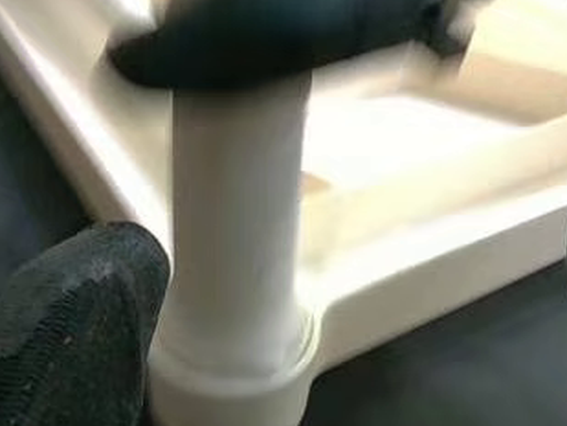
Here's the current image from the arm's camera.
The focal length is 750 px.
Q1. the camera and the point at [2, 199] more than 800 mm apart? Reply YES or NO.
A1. NO

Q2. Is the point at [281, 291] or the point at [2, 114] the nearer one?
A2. The point at [281, 291] is the nearer one.

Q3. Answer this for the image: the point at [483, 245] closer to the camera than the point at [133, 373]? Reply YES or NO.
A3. NO

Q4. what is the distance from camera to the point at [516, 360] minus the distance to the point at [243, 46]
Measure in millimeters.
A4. 134 mm more distance.

